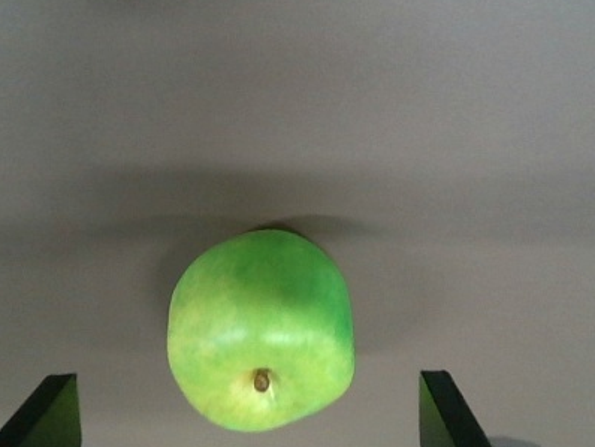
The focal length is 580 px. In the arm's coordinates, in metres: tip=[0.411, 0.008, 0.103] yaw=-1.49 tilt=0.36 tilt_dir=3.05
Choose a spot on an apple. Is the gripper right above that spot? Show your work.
Apple: at (259, 316)
Going straight down, the gripper lands at: (275, 196)
Offset right in the picture: about -0.001 m
Offset up in the picture: about -0.018 m
Picture right, in the arm's axes = (cos(yaw), sin(yaw)) = (cos(-1.49), sin(-1.49)) = (0.081, -0.997)
Picture up, in the arm's axes = (-sin(yaw), cos(yaw)) = (0.997, 0.081)
Move = offset right * picture right + offset up * picture up = -0.001 * (0.081, -0.997) + (-0.018) * (0.997, 0.081) = (-0.018, 0.000) m
New position = tip + move = (0.411, 0.008) + (-0.018, 0.000) = (0.393, 0.008) m
Length of the move = sqrt((-0.018)^2 + 0.000^2) = 0.018 m
Lined up (within 0.02 m)? 0.018 < 0.02, so yes
